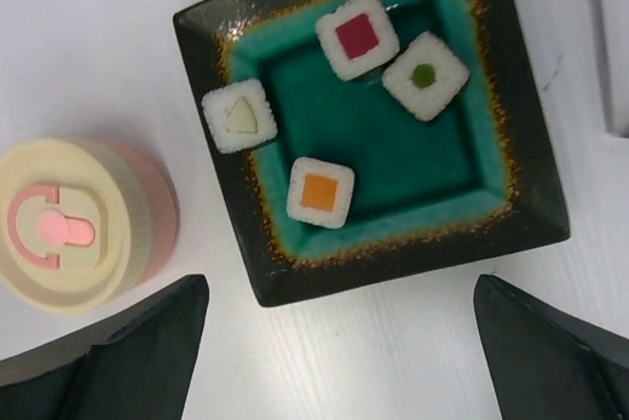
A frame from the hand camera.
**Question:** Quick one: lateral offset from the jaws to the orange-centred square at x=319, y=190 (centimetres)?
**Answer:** 1.3 centimetres to the left.

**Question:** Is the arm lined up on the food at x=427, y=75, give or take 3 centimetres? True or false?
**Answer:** False.

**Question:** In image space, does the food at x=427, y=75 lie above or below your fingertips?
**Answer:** In the camera image, the food at x=427, y=75 is above the fingertips.

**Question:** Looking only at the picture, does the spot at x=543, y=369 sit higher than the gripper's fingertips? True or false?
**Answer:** False.

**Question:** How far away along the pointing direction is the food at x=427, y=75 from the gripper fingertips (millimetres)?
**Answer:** Around 161 millimetres to go.

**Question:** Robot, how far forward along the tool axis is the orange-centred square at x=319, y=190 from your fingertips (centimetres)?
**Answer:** Roughly 12.7 centimetres.

